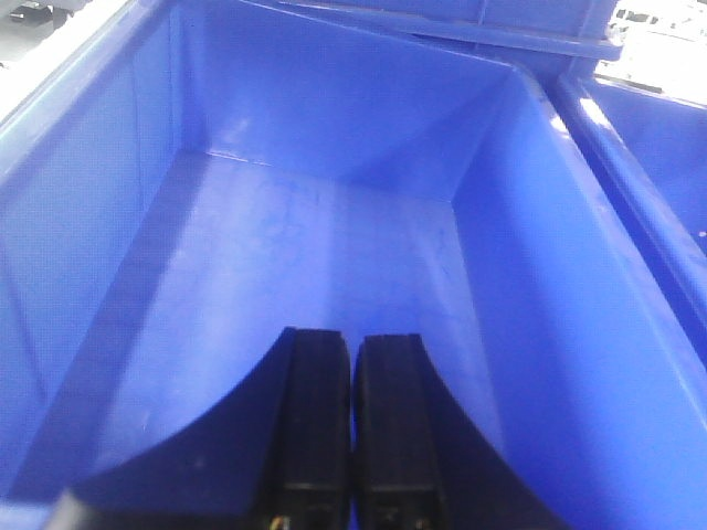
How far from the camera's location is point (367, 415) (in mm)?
85

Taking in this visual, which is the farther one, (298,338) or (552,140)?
(552,140)

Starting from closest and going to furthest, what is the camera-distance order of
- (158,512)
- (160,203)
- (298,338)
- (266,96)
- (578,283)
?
(158,512) → (298,338) → (578,283) → (160,203) → (266,96)

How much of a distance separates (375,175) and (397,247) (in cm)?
10.0

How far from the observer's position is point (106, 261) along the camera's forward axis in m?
0.410

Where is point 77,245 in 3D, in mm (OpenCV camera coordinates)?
(-167, 4, 349)

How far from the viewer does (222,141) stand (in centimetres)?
57.7

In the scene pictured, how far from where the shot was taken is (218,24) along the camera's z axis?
0.502 meters

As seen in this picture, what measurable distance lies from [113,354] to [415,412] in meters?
0.343

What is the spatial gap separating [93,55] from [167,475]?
0.351 meters

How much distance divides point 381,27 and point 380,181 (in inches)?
6.41

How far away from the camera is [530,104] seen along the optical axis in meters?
0.481

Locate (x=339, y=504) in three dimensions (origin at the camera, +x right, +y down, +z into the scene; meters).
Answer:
(0.000, 0.036, 0.074)

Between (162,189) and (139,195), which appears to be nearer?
(139,195)

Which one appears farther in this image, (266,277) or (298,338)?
(266,277)

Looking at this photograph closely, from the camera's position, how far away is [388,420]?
0.084 meters

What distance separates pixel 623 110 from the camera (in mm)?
567

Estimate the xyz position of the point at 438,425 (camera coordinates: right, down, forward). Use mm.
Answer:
(15, 28, 84)

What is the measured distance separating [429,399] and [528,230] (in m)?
0.369

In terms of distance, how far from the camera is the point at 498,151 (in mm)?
526

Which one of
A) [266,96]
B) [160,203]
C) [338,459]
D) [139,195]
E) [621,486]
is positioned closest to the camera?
[338,459]

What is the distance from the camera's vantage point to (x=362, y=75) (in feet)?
1.750

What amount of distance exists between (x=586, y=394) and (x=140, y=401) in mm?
278
